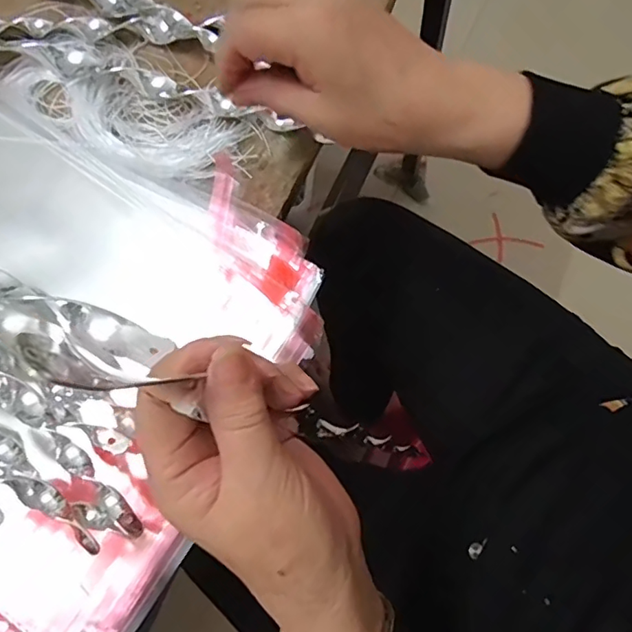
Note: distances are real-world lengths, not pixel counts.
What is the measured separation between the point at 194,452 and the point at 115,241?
0.565 feet

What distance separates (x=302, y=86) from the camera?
0.261m

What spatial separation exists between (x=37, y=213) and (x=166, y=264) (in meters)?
0.094

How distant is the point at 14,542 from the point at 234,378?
0.185 metres

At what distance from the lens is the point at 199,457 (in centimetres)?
20.7

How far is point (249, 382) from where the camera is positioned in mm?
203

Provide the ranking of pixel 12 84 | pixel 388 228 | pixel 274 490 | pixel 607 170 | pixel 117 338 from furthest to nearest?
pixel 388 228 > pixel 12 84 > pixel 117 338 > pixel 607 170 > pixel 274 490

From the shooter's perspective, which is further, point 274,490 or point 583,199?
point 583,199

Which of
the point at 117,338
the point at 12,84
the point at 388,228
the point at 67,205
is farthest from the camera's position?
the point at 388,228

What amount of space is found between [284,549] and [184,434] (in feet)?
0.189

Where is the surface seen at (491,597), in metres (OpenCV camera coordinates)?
(0.098, 0.157, 0.290)

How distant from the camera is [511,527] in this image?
311 millimetres

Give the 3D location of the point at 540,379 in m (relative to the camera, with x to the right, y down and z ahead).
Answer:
(0.181, 0.051, 0.413)

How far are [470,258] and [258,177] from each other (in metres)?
0.252

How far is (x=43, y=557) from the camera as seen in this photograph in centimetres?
28.9

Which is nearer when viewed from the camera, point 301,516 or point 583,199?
point 301,516

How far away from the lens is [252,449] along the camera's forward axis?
19.8 cm

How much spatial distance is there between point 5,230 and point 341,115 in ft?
0.729

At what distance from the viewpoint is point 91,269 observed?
32.0 centimetres

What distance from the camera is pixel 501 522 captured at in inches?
12.60

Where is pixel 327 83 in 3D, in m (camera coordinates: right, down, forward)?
(0.006, -0.114, 0.253)

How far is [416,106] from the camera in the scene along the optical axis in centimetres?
25.1
